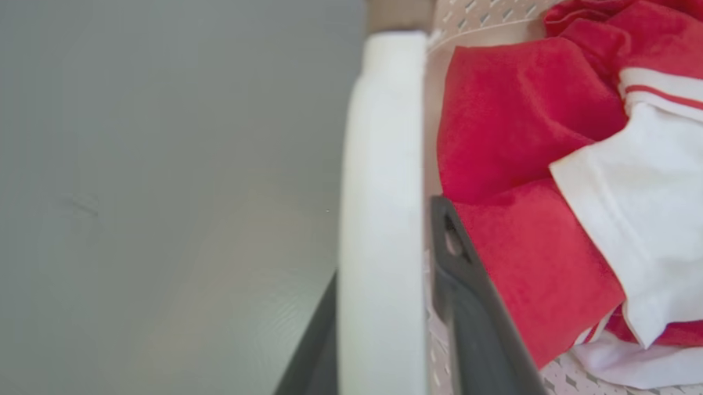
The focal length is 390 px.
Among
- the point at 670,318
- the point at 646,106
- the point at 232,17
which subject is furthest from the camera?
the point at 232,17

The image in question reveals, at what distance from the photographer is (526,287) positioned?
5.47 inches

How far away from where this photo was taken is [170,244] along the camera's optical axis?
20.3 centimetres

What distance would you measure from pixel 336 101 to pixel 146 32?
93mm

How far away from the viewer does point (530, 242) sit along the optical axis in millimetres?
140

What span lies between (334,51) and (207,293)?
0.462ft

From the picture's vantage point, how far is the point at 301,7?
18.7 centimetres

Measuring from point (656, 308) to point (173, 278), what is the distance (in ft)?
0.743

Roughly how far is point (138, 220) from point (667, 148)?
23.5 centimetres

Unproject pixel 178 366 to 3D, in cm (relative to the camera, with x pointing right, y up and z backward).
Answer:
(-9.2, -9.0, -21.5)

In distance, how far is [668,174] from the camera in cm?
12.9

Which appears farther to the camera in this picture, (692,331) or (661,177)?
(692,331)

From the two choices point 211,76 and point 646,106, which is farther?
point 211,76

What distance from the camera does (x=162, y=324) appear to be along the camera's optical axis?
0.211 m

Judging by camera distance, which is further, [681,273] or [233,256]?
[233,256]

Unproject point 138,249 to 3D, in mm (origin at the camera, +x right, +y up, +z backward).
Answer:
(-106, -26, -203)

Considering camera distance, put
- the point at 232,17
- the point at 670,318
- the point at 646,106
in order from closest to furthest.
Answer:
the point at 646,106, the point at 670,318, the point at 232,17

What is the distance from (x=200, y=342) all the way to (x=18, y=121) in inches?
5.41

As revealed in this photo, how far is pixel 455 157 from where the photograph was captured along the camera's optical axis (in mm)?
152

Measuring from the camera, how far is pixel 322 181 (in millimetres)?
202

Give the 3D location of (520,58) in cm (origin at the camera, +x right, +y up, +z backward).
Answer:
(6.5, 5.4, -14.0)

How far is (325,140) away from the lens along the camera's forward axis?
0.650 feet

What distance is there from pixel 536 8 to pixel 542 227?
97 mm
